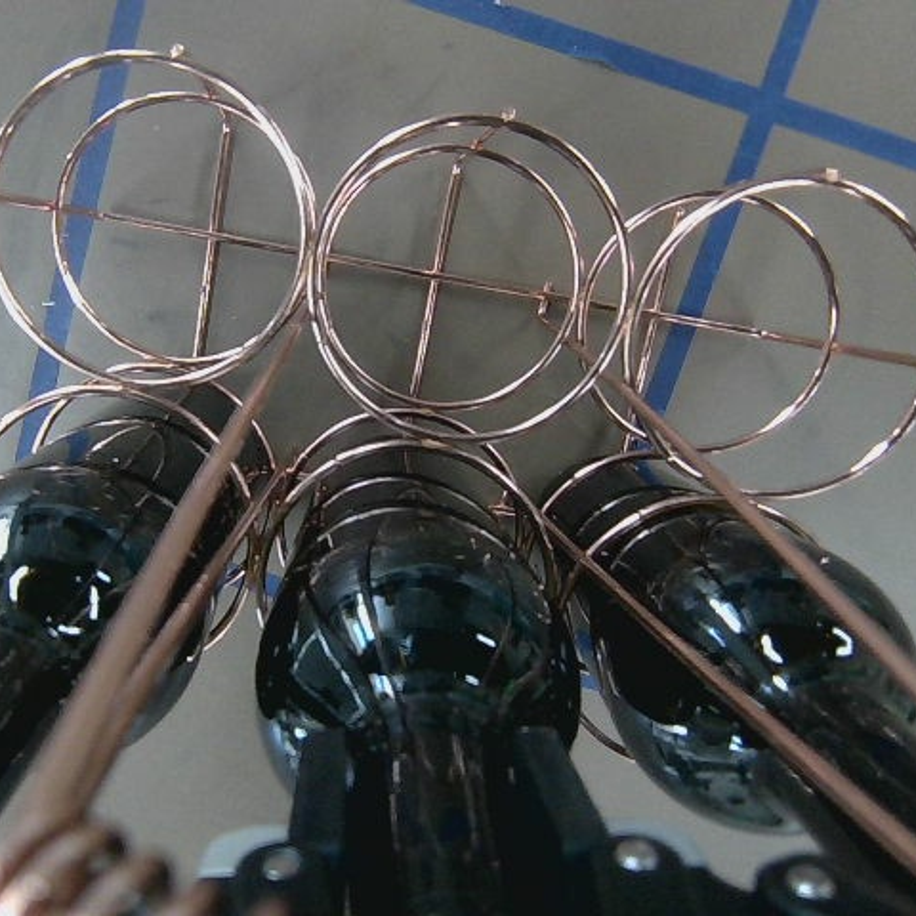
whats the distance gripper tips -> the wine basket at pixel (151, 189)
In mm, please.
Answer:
roughly 259 millimetres
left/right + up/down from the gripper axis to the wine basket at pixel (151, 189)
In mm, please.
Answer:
left 95 millimetres, up 144 millimetres
